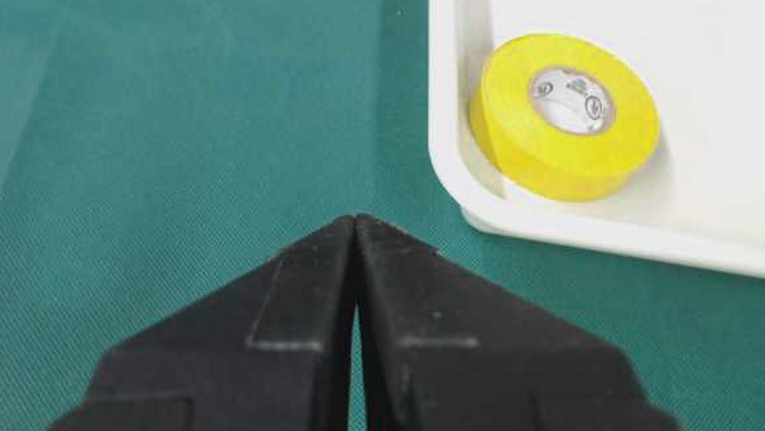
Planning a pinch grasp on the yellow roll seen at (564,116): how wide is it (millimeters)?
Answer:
roughly 70 mm
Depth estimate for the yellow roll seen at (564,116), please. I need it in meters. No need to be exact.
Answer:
It's roughly 0.34 m from the lens.
